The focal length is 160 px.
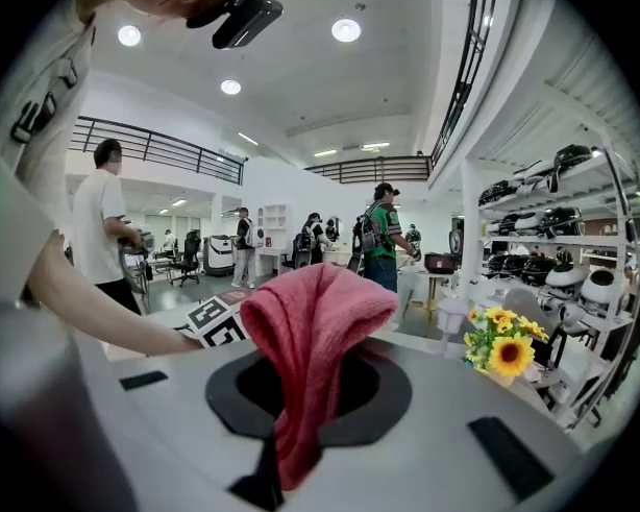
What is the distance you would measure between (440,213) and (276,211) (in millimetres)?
5426

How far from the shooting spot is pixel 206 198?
412.0 cm

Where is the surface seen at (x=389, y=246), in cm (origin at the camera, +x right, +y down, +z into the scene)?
(69.2, -9.2, 150.1)

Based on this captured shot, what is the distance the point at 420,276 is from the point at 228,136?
7.00 m

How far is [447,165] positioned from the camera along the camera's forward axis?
238.9 cm

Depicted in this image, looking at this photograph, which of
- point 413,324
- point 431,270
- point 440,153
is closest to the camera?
point 431,270

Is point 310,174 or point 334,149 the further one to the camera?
point 334,149

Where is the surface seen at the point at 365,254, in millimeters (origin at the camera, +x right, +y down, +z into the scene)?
(472, -10, 1607)

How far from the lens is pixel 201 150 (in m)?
3.29

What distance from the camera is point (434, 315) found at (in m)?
1.98

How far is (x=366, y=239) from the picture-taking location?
155.0 centimetres

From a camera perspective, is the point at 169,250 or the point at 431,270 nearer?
the point at 431,270

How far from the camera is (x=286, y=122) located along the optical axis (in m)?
4.94

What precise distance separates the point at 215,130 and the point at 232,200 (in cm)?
251.6

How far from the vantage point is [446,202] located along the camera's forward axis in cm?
451.0

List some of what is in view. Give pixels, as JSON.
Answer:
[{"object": "red cloth", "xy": [313, 343]}]

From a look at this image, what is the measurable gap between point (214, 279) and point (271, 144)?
5719mm

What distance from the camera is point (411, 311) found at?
215.2 centimetres
